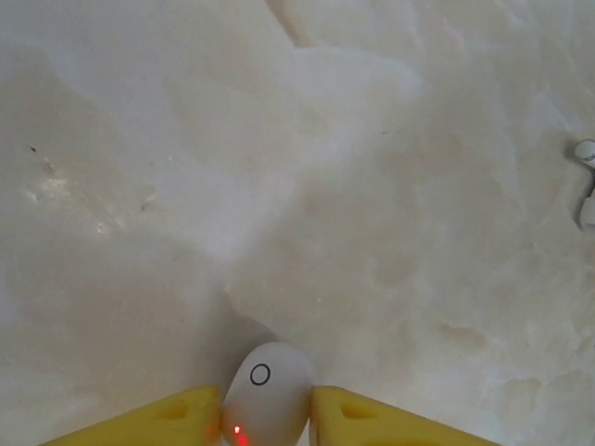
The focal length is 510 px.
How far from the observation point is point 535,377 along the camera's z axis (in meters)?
0.163

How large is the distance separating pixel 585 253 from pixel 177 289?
136 millimetres

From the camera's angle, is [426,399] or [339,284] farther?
[426,399]

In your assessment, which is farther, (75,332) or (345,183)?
(345,183)

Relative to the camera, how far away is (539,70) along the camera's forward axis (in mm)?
135

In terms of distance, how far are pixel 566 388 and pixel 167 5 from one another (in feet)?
0.566

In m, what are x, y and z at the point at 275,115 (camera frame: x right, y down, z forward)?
(-0.004, -0.020, 0.093)

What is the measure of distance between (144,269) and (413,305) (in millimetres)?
68

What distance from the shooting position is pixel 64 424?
0.082 m

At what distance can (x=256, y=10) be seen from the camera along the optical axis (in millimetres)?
87

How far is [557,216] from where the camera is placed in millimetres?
152

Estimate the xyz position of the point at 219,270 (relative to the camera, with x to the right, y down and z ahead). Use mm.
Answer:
(-15, 9, 93)

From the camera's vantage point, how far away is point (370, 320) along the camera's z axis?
0.117 meters

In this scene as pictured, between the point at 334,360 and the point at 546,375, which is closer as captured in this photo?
the point at 334,360

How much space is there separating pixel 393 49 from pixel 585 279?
11.0cm

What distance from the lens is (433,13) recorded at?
110 mm

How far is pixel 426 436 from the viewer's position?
7.3cm

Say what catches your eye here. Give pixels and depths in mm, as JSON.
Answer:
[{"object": "white earbud", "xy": [265, 399], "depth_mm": 91}]
